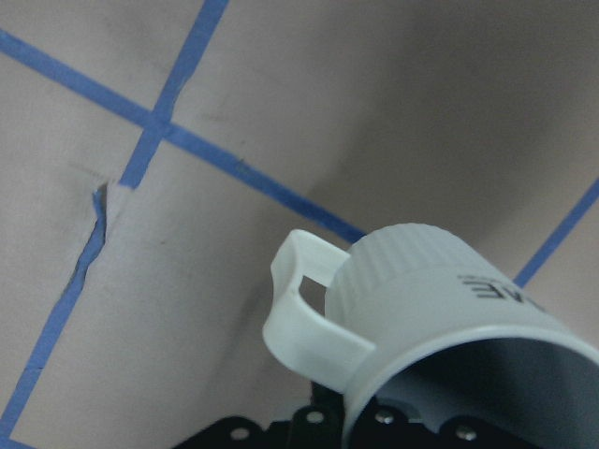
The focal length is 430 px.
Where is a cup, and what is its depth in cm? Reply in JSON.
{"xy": [425, 327], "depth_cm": 12.1}
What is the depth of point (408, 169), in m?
0.248
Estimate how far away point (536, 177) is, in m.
0.257
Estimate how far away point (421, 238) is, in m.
0.180
